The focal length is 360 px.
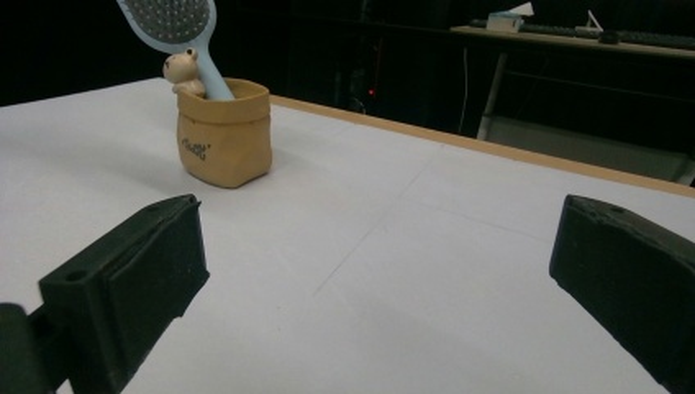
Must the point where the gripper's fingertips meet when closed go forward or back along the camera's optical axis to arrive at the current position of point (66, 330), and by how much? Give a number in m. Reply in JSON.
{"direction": "back", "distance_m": 0.059}

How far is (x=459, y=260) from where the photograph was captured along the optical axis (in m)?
0.239

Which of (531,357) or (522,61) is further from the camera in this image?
(522,61)

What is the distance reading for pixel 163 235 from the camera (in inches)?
2.78

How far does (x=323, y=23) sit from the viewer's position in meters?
1.224

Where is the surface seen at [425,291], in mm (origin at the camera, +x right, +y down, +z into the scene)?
(47, 56, 213)

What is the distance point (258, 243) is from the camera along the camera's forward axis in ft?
0.799

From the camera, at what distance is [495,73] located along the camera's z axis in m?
1.494

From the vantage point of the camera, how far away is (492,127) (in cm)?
162.1

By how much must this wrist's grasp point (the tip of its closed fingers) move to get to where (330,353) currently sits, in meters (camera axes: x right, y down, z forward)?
(-0.017, 0.070, 0.061)

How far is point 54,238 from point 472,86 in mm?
1624

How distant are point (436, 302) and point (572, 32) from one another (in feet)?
4.591

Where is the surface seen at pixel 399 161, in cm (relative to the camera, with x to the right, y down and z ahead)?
(5.5, -3.7, 37.5)

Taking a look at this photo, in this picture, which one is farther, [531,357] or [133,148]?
[133,148]

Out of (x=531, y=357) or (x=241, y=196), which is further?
(x=241, y=196)

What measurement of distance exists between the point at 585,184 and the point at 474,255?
7.21 inches

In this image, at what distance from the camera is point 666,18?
1241mm

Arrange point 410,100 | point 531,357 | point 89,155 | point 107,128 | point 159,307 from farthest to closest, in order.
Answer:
point 410,100, point 107,128, point 89,155, point 531,357, point 159,307

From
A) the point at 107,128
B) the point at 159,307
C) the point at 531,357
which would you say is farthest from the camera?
the point at 107,128

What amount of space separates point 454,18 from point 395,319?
61.60 inches

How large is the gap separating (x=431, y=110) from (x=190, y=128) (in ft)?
4.954

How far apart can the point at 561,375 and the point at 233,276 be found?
0.593 feet

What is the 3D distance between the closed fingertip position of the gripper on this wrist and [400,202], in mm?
192

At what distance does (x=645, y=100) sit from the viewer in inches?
51.81

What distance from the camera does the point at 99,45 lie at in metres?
0.892

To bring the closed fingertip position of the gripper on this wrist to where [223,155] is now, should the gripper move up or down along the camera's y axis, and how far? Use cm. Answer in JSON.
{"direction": "up", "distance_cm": 4.0}

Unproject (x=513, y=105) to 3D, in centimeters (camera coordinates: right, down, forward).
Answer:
(72.7, -39.6, 154.5)
